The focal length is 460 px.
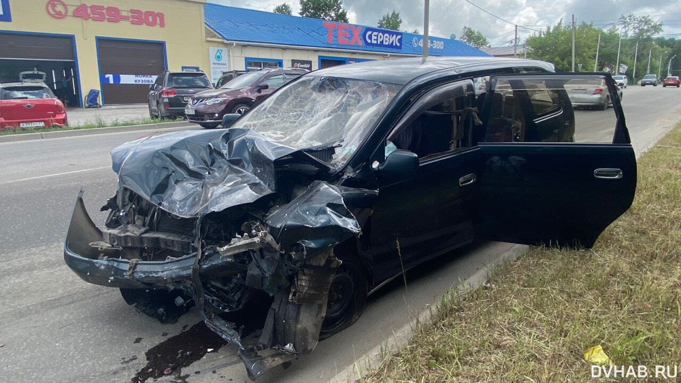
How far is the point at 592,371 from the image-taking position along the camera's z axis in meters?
2.43

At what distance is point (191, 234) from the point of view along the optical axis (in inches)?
114

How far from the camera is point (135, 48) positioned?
24.3 m

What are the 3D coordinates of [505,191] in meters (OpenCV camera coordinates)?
(1.31, 0.00, 3.70)

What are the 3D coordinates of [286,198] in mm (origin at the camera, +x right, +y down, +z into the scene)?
(-342, 47, 2934)

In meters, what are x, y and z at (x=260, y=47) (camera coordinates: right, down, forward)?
(-4.69, -8.51, 27.34)

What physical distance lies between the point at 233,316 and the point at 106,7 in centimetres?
2463

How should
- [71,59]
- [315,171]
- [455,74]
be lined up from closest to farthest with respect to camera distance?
[315,171], [455,74], [71,59]

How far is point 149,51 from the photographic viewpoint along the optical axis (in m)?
24.8

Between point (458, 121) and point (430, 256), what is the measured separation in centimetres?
110

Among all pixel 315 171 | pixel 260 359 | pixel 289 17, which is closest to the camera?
pixel 260 359

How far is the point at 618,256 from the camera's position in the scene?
148 inches

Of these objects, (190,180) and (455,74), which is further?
(455,74)

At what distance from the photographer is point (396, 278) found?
3918 mm

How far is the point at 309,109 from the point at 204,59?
24.5 metres

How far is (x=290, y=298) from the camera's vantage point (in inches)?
102

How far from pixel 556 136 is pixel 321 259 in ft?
8.53

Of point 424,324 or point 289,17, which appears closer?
point 424,324

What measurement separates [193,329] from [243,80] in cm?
1170

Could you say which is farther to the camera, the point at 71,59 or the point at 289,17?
the point at 289,17

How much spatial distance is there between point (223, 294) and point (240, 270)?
274 millimetres

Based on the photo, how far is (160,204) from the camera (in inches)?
111

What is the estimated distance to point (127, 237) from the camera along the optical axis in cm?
303
